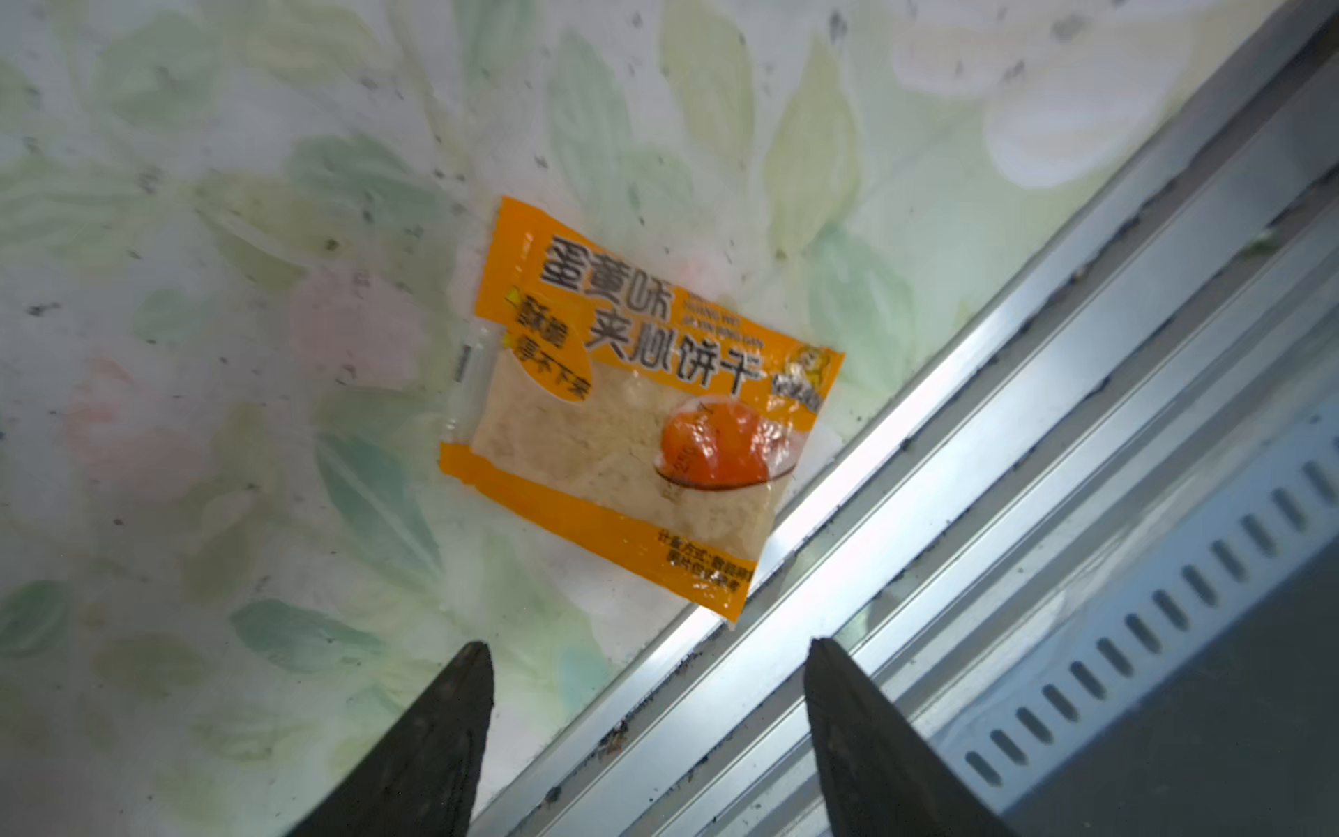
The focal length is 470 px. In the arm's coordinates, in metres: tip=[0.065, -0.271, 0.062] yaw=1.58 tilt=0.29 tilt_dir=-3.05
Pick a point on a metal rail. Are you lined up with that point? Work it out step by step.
Metal rail: at (941, 506)
Spot straight below the gripper: (659, 575)
Error right in the picture: about 0.085 m
Error up in the picture: about 0.013 m
Picture right, in the arm's axes = (cos(yaw), sin(yaw)) = (cos(1.58), sin(1.58)) = (-0.009, 1.000)
Picture up, in the arm's axes = (-sin(yaw), cos(yaw)) = (-1.000, -0.009)
Move = error right * picture right + error up * picture up = 0.085 * (-0.009, 1.000) + 0.013 * (-1.000, -0.009) = (-0.014, 0.085) m
New position = tip + move = (0.065, -0.271) + (-0.014, 0.085) = (0.051, -0.186) m
Length of the move = sqrt((-0.014)^2 + 0.085^2) = 0.086 m
Lined up (within 0.02 m)? 0.086 >= 0.02, so no
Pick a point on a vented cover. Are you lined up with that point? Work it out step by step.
Vented cover: at (1158, 616)
Spot straight below the gripper: (659, 575)
Error right in the picture: about 0.155 m
Error up in the picture: about -0.019 m
Picture right, in the arm's axes = (cos(yaw), sin(yaw)) = (cos(1.58), sin(1.58)) = (-0.009, 1.000)
Picture up, in the arm's axes = (-sin(yaw), cos(yaw)) = (-1.000, -0.009)
Move = error right * picture right + error up * picture up = 0.155 * (-0.009, 1.000) + (-0.019) * (-1.000, -0.009) = (0.018, 0.155) m
New position = tip + move = (0.065, -0.271) + (0.018, 0.155) = (0.083, -0.116) m
Length of the move = sqrt(0.018^2 + 0.155^2) = 0.156 m
Lined up (within 0.02 m)? 0.156 >= 0.02, so no
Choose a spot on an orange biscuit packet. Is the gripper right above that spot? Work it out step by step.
Orange biscuit packet: at (637, 413)
Spot straight below the gripper: (659, 575)
Error right in the picture: about -0.006 m
Error up in the picture: about 0.043 m
Picture right, in the arm's axes = (cos(yaw), sin(yaw)) = (cos(1.58), sin(1.58)) = (-0.009, 1.000)
Picture up, in the arm's axes = (-sin(yaw), cos(yaw)) = (-1.000, -0.009)
Move = error right * picture right + error up * picture up = -0.006 * (-0.009, 1.000) + 0.043 * (-1.000, -0.009) = (-0.043, -0.006) m
New position = tip + move = (0.065, -0.271) + (-0.043, -0.006) = (0.022, -0.277) m
Length of the move = sqrt((-0.043)^2 + (-0.006)^2) = 0.043 m
Lined up (within 0.02 m)? 0.043 >= 0.02, so no
